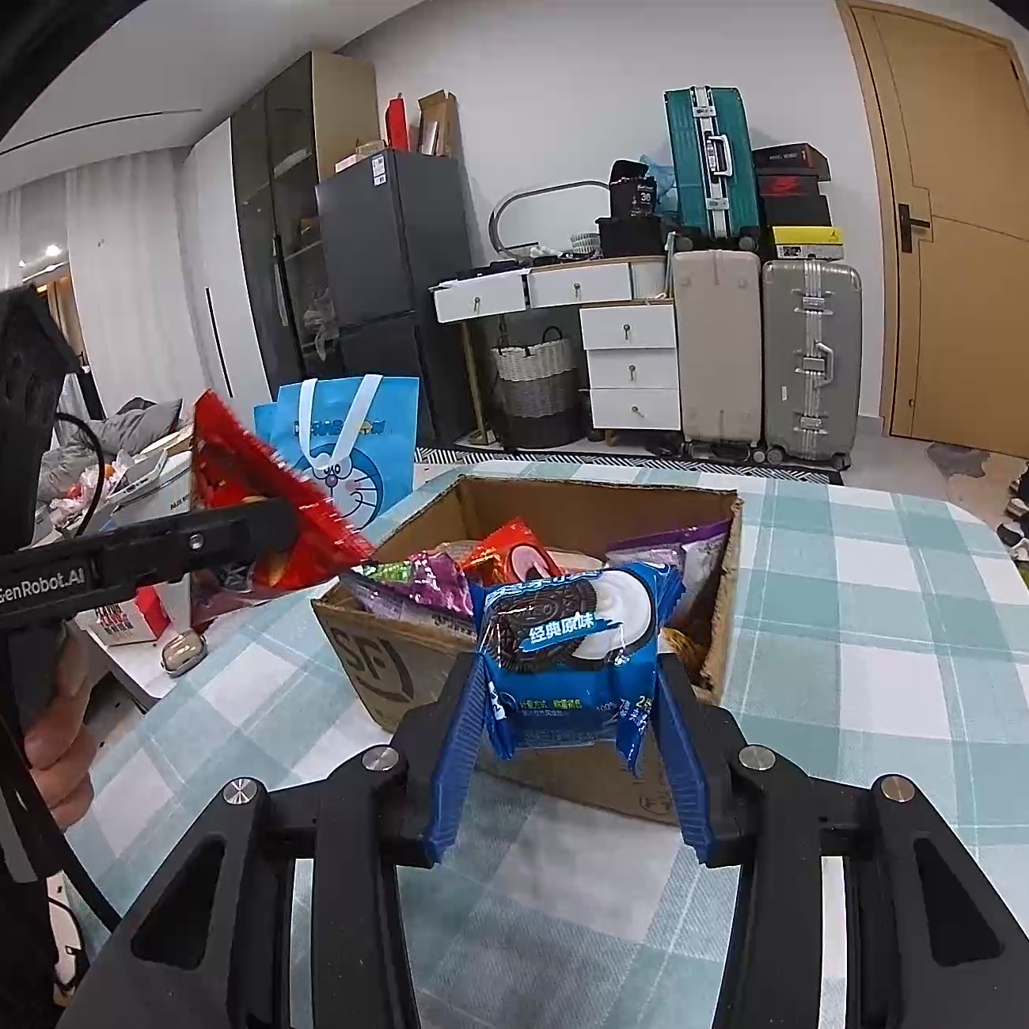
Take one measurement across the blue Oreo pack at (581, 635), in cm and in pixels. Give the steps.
Actual span ≈ 4.3 cm
Edges: (575, 574), (593, 742)
Apparent span = √((593 - 575)² + (742 - 574)²) = 169 px
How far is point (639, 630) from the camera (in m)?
0.11
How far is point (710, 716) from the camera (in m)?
0.09
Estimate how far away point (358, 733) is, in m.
0.28
